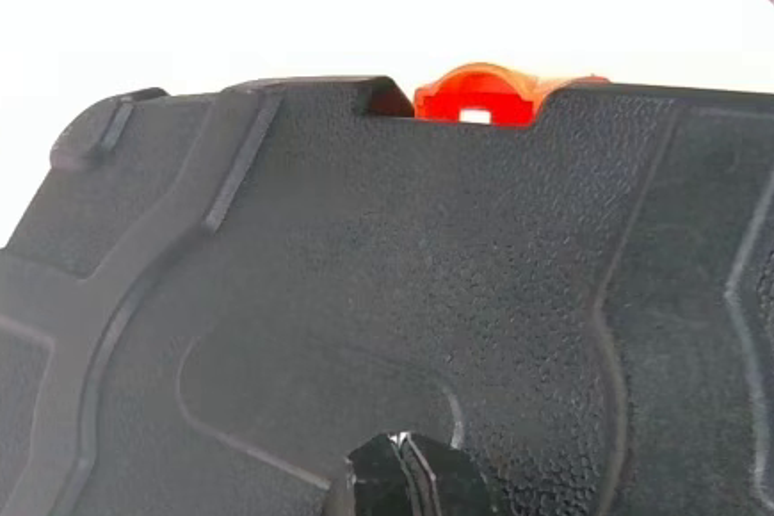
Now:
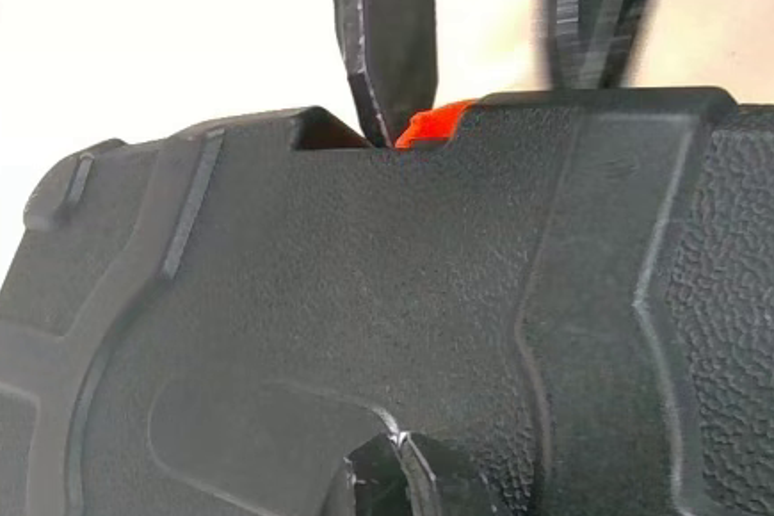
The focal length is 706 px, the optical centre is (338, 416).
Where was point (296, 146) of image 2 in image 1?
[363, 112]
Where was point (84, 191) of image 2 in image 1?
[122, 135]
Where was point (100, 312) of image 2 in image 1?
[131, 258]
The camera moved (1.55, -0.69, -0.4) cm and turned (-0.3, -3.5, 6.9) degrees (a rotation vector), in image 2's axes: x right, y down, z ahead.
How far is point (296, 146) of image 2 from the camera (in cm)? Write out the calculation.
Same point in image 1: (363, 112)
Lens distortion: small
Without the rotation = (363, 112) rotated by (0.3, 3.5, -6.9) degrees = (369, 103)
Parallax in x = 369 - 296 = 73 px
Pixels from centre = 369 - 338 = 31 px
Depth = (focal length * move right - pixels from centre * move ahead) / parallax = (706 * 1.55 - 31 * (-0.4)) / 73 = (1094.3 - (-12.4)) / 73 = 1106.7 / 73 = 15.2 cm
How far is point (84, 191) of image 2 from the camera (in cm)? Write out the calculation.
Same point in image 1: (122, 135)
Lens distortion: small
Without the rotation = (122, 135) rotated by (0.3, 3.5, -6.9) degrees = (136, 161)
Parallax in x = 136 - 84 = 52 px
Pixels from centre = 136 - 338 = -202 px
Depth = (focal length * move right - pixels from centre * move ahead) / parallax = (706 * 1.55 - (-202) * (-0.4)) / 52 = (1094.3 - 80.8) / 52 = 1013.5 / 52 = 19.5 cm
